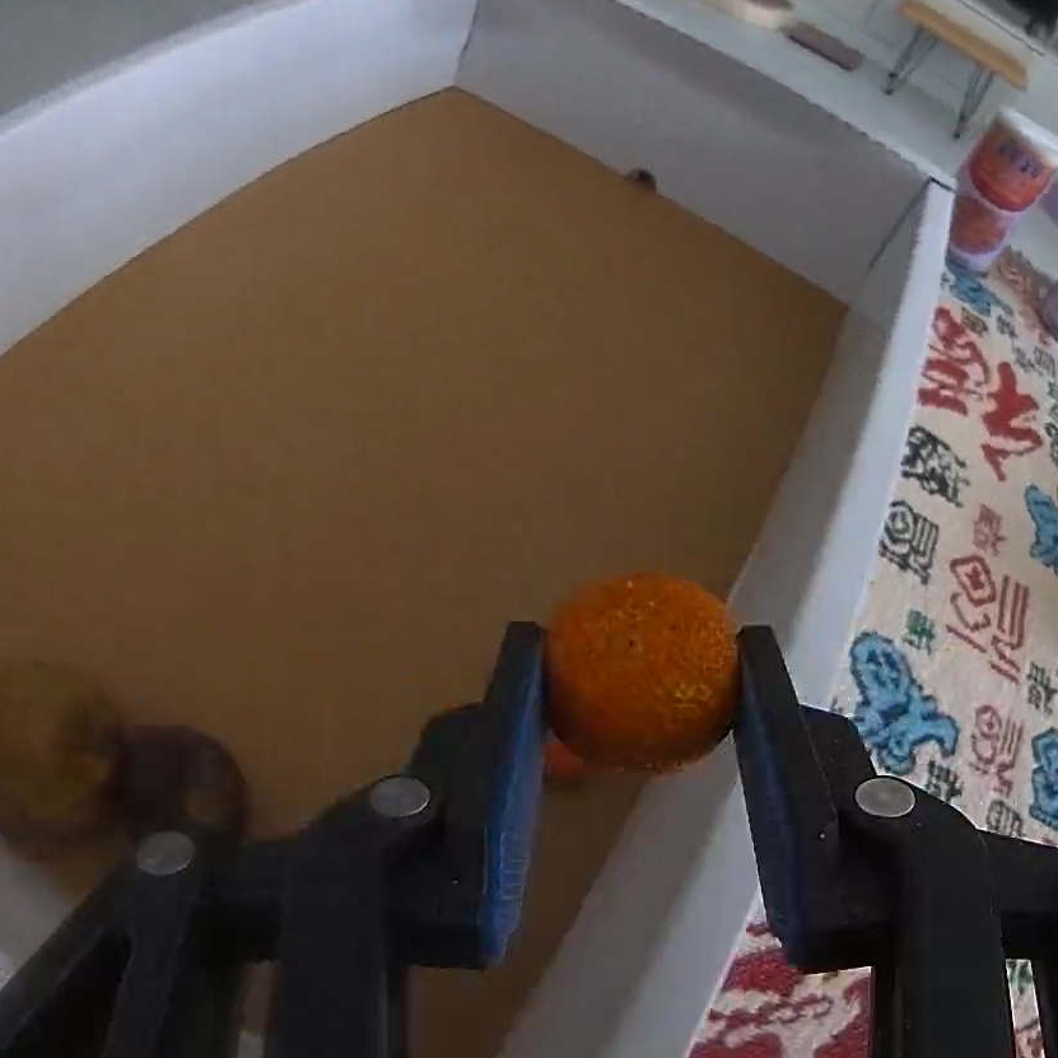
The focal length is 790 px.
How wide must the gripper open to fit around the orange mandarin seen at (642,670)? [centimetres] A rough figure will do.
Best guess: 3 centimetres.

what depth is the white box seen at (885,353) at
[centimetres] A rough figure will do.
About 26 centimetres.

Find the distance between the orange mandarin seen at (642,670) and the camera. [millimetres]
It's roughly 108 millimetres from the lens.

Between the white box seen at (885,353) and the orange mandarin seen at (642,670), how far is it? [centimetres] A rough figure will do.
Roughly 19 centimetres.

